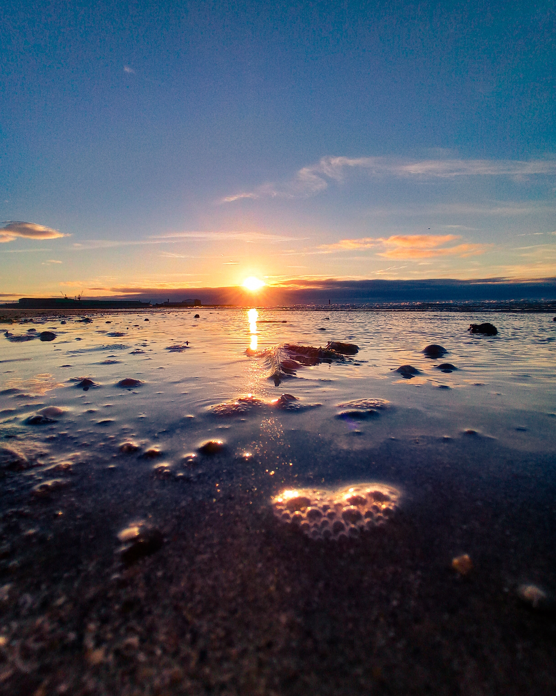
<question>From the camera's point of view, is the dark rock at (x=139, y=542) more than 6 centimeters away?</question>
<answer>Yes</answer>
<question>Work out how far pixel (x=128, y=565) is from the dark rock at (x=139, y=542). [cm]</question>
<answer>About 1.0 centimeters.</answer>
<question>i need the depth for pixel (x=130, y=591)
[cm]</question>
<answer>Somewhere near 11.1 centimeters.</answer>
